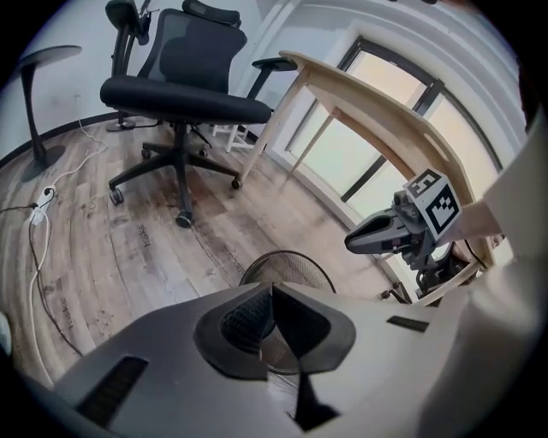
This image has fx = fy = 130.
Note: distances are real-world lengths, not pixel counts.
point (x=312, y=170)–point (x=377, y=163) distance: 73 cm.
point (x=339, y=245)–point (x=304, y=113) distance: 146 cm.
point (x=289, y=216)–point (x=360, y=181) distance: 96 cm.
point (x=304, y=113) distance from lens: 121 cm.
